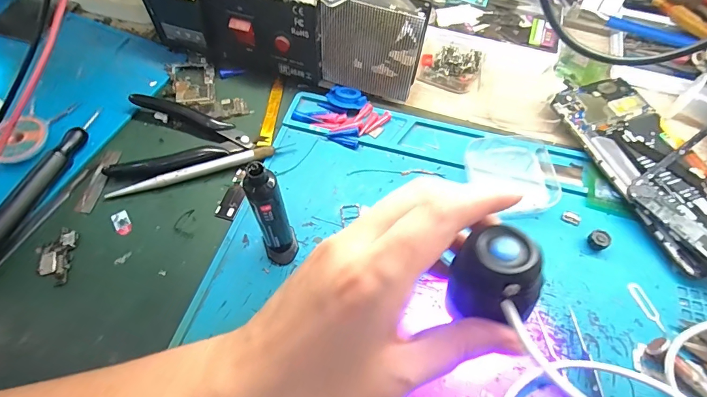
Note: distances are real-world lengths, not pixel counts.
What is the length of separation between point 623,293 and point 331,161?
0.225m

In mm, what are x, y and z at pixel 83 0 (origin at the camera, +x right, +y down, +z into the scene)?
(-274, -200, 381)

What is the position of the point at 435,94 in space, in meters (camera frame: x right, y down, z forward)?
(0.076, -0.096, 0.349)

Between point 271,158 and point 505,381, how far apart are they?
22.4 cm

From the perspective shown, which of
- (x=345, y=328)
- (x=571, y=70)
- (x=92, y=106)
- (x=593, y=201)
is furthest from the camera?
(x=571, y=70)

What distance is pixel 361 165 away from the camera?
0.303 meters

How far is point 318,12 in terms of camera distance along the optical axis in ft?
0.926

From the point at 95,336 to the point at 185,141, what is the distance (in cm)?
15.6

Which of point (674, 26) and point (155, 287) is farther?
point (674, 26)

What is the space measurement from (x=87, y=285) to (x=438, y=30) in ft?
1.220

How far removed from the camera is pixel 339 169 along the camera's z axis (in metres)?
0.300

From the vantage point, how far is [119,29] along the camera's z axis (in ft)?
1.233

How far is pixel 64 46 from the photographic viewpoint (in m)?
0.349

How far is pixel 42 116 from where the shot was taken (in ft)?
1.009

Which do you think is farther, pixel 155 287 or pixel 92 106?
pixel 92 106

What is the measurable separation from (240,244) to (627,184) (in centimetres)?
28.7

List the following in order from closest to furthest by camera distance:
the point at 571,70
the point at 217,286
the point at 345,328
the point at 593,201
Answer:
the point at 345,328 < the point at 217,286 < the point at 593,201 < the point at 571,70

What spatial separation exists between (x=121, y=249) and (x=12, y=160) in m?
0.113

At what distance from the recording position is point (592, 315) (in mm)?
244

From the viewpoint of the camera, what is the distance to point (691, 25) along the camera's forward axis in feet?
1.229

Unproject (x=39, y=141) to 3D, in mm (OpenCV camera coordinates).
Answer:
(-240, -43, 288)

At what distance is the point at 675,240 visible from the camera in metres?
0.256

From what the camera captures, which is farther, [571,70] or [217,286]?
[571,70]
